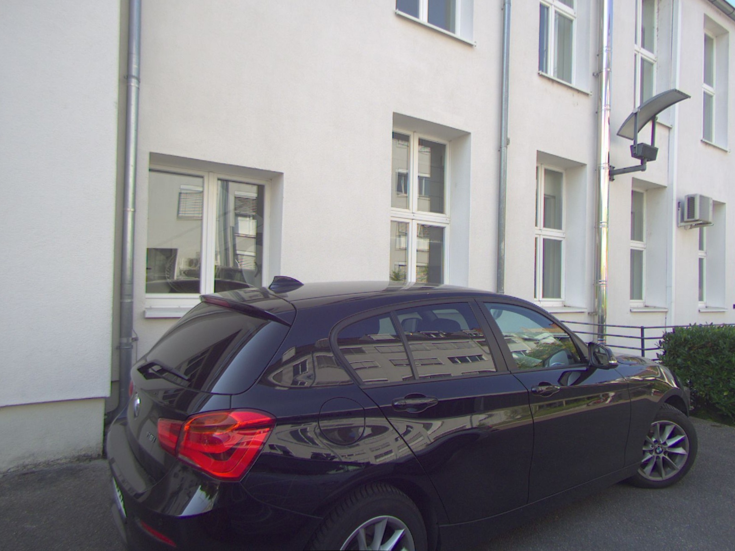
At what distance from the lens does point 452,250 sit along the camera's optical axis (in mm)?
6589

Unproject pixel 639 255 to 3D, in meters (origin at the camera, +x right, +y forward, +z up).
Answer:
(5.73, 9.79, 0.40)

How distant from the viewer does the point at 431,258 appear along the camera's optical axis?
771cm

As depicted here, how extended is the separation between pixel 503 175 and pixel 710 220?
7.58 metres

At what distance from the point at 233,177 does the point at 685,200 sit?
918 cm

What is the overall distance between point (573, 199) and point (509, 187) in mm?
1961

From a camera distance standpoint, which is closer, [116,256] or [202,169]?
[116,256]

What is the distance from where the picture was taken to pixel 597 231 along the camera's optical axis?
7.79m

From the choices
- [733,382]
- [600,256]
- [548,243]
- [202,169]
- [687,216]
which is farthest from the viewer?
[687,216]

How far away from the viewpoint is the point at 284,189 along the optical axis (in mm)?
4851

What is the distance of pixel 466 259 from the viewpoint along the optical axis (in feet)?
21.0

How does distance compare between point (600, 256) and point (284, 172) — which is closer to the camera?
point (284, 172)

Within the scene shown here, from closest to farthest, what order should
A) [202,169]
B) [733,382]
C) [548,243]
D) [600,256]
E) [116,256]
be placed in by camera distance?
1. [116,256]
2. [202,169]
3. [733,382]
4. [600,256]
5. [548,243]

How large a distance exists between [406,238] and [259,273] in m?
2.19

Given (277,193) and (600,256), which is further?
(600,256)

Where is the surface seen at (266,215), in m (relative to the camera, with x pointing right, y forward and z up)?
(-1.16, 5.14, 0.66)

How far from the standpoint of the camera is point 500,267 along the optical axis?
268 inches

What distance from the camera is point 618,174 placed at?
28.1 ft

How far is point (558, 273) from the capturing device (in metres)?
8.18

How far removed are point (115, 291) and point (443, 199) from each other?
4.51 meters

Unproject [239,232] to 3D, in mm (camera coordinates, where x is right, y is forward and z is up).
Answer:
(-2526, 8797, 811)

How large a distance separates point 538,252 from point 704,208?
3897mm

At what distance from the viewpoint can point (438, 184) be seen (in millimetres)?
6893
